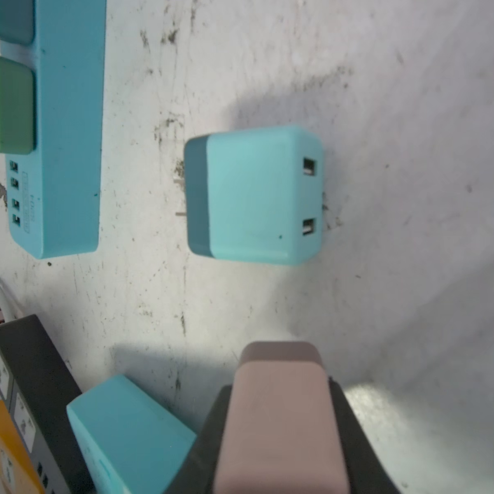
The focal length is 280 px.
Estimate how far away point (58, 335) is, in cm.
23.7
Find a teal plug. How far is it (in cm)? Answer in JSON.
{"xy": [255, 170], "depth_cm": 8.4}
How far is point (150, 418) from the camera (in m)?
0.15
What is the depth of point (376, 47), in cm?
8.8
